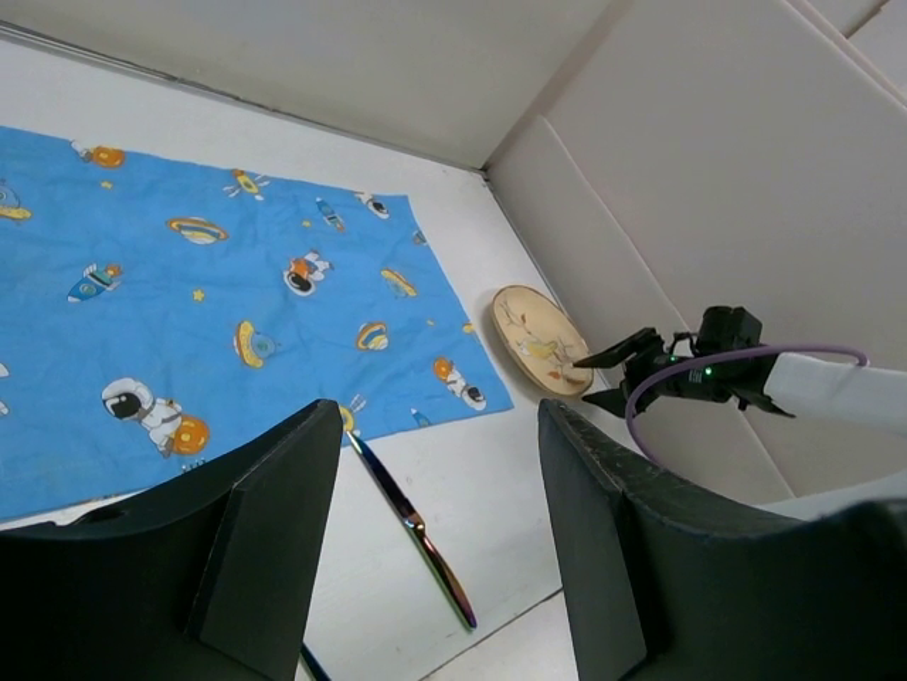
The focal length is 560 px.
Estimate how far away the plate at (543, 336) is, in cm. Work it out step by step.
True span ~ 19.9 cm
Opposite edges: (505, 287), (580, 395)
Span in pixels = sqrt((580 - 505)**2 + (395 - 287)**2) = 131 px
Depth = focal length * true span / span in pixels = 560 * 19.9 / 131 = 85.1 cm
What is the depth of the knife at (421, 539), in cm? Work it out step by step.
True span ~ 21.9 cm
Opposite edges: (351, 426), (476, 626)
Span in pixels = sqrt((476 - 351)**2 + (626 - 426)**2) = 236 px
Depth = focal length * true span / span in pixels = 560 * 21.9 / 236 = 52.0 cm
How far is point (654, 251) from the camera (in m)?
0.916
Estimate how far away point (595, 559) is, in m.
0.088
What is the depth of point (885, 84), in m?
0.702
